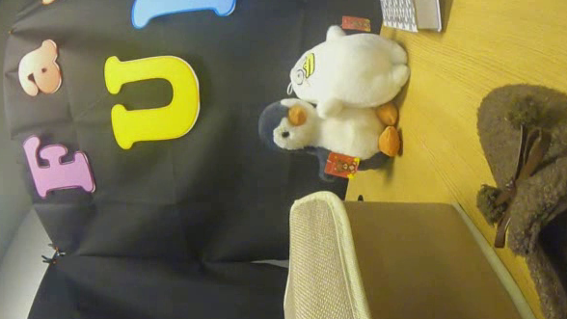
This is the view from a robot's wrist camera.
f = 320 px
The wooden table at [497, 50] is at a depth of 0.245 meters.
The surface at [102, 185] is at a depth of 1.014 meters.
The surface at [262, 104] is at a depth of 0.871 meters.
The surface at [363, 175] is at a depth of 0.699 meters.
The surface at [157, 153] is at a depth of 0.956 meters.
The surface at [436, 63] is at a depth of 0.370 meters.
